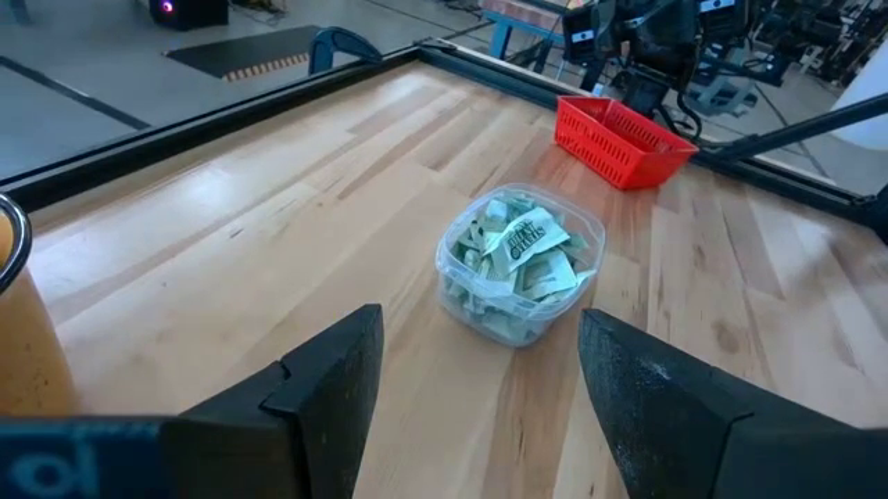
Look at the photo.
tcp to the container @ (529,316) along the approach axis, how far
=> 15.4 cm from the fingertips.
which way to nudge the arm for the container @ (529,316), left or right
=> Should be right.
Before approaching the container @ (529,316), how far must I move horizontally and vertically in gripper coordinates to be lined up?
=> Move 4.0 cm to the right and 7.8 cm down.
